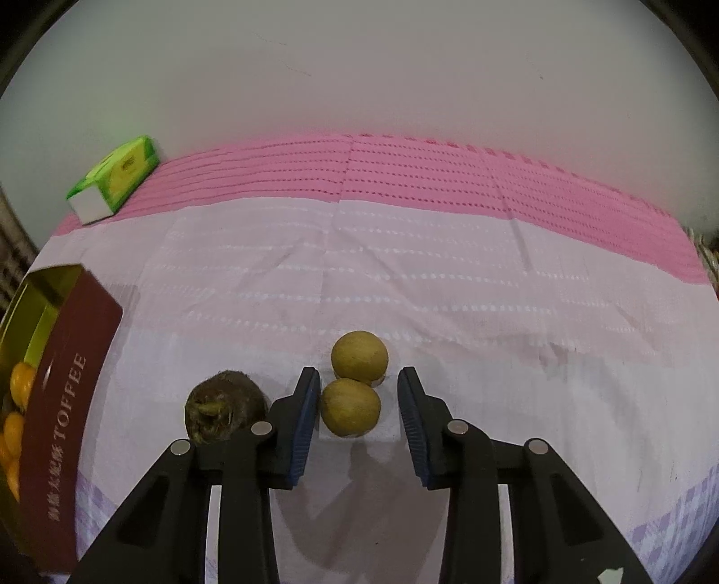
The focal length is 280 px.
(1) Determine the distance from point 362,130 to point 400,518. Answer in cm. Digits only.
Solution: 35.7
(2) How far does point 499,459 sit from point 417,260 (cm)? Digits only.
Solution: 13.4
(3) Quick sanity check: point 246,95 more than 54 centimetres out from the camera? (yes/no)
Solution: no
